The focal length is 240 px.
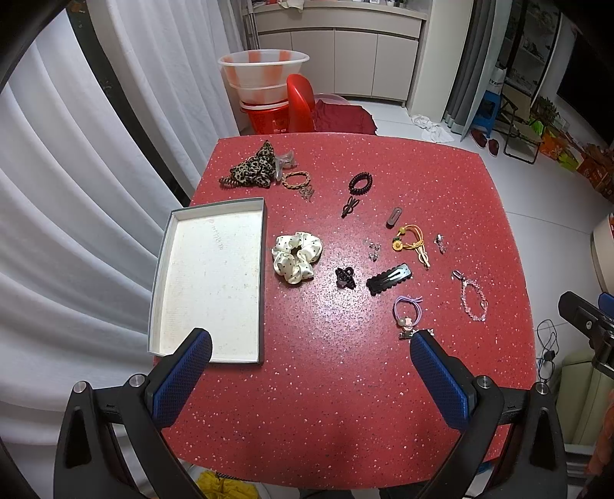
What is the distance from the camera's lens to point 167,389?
66mm

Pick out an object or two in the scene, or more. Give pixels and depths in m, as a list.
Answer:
- translucent white basin (263, 71): 0.803 m
- red speckled bench (441, 184): 0.471 m
- red bucket (266, 119): 1.139 m
- red chair (299, 102): 0.750 m

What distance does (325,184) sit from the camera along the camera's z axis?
1.572 feet

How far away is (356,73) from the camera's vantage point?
1.299 meters

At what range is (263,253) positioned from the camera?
1.305 feet

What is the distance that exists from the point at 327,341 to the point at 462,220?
379 mm

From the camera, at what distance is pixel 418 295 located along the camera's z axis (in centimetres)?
37.3

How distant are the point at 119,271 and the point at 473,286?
2.592 feet

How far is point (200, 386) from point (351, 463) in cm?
27.8

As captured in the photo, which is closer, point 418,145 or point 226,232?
point 226,232

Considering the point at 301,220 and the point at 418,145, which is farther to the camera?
the point at 418,145

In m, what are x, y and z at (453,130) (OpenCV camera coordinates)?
(1.127, -1.025, 1.389)

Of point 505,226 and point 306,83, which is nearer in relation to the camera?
point 505,226

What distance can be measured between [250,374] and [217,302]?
13.4cm

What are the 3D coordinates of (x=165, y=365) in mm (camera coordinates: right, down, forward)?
(-56, 41, 75)

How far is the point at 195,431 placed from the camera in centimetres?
29.3

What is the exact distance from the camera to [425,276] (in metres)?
0.386

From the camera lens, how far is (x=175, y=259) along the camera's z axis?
425 millimetres
